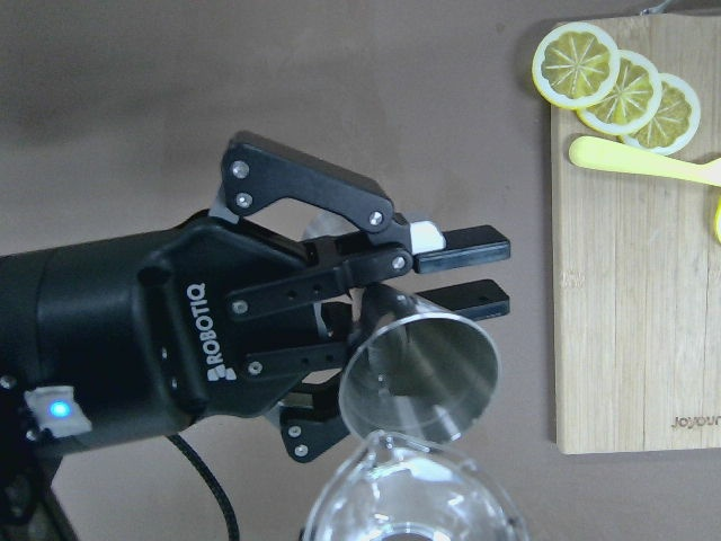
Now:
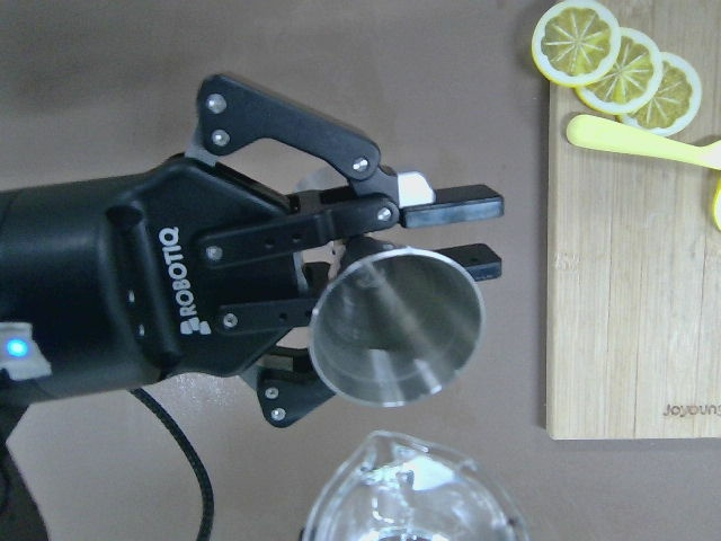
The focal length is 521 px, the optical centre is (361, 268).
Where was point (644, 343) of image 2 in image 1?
[651, 357]
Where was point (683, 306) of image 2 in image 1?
[688, 320]
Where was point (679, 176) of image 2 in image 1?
[681, 193]
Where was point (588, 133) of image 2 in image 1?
[590, 154]
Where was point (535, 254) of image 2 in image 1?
[541, 272]
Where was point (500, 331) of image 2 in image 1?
[508, 349]
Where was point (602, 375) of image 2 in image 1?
[610, 390]
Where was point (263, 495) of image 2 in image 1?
[277, 518]
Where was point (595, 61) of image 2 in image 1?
[595, 83]
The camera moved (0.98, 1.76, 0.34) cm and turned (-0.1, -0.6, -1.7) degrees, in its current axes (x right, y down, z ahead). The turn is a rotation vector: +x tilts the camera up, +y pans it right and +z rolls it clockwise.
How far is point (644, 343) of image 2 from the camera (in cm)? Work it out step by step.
Same point in image 1: (651, 357)
Lens distortion: small
Corrected for the turn = (651, 357) rotated by (0.1, 0.6, 1.7) degrees = (655, 365)
Disparity in y = 365 - 343 = 22 px
Pixels from centre = 365 - 268 = 97 px
Depth = (focal length × move down - pixels from centre × move ahead) / disparity = (521 × 1.76 - 97 × 0.34) / 22 = (916.96 - 32.98) / 22 = 883.98 / 22 = 40.2 cm
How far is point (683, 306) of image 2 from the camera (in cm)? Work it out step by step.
Same point in image 1: (688, 320)
Lens distortion: small
Corrected for the turn = (688, 320) rotated by (0.1, 0.6, 1.7) degrees = (694, 329)
Disparity in y = 329 - 306 = 23 px
Pixels from centre = 329 - 268 = 61 px
Depth = (focal length × move down - pixels from centre × move ahead) / disparity = (521 × 1.76 - 61 × 0.34) / 23 = (916.96 - 20.74) / 23 = 896.22 / 23 = 39.0 cm
